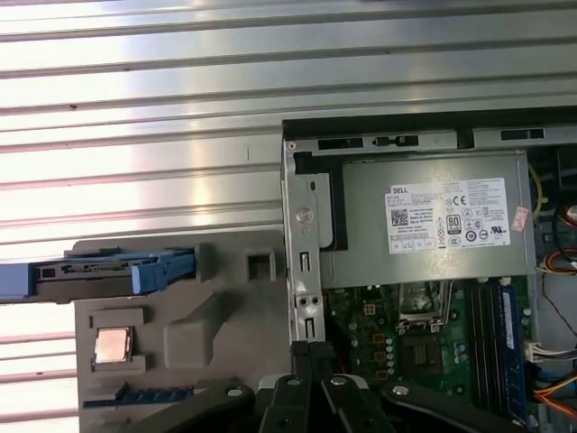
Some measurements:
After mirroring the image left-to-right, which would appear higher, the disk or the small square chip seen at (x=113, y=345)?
the disk

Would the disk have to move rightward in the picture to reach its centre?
yes

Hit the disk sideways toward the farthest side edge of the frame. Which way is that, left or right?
right

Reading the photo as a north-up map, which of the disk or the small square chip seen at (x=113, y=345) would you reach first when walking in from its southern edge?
the small square chip

